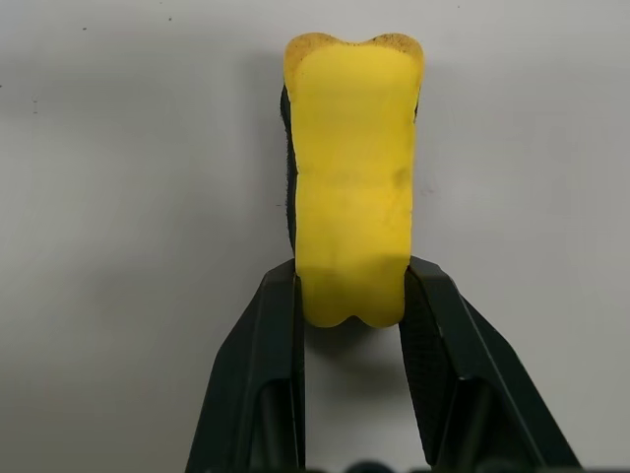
Give me the range from the camera to pixel <371, 222>. 84 millimeters.
which one closer to camera, pixel <148, 308> or pixel <290, 406>? Pixel <290, 406>.
What's farther from the viewpoint: pixel <192, 282> or pixel <440, 357>? Pixel <192, 282>.
Tell me how far into the scene pixel <237, 174> sits, measured from the camera. 109 millimeters.
